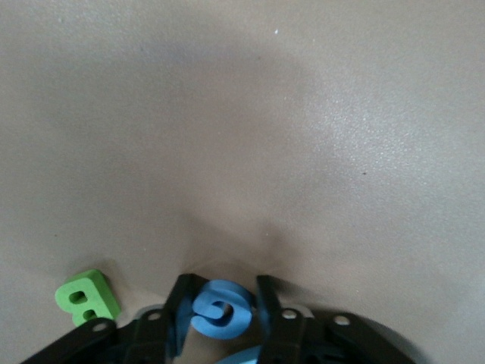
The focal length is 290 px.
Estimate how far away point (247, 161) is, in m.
0.139
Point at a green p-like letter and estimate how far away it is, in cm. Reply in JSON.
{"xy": [85, 296], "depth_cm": 15.9}
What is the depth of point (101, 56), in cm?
12.9
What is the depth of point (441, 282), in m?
0.151
